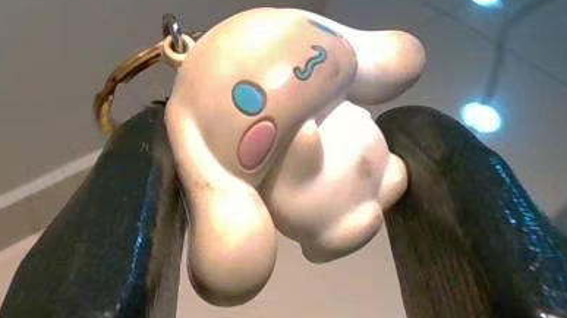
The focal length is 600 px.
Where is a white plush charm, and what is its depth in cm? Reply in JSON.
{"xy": [271, 138], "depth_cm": 8.0}
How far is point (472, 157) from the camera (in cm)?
7.9
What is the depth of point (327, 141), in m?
0.085
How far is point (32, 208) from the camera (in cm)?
88.3
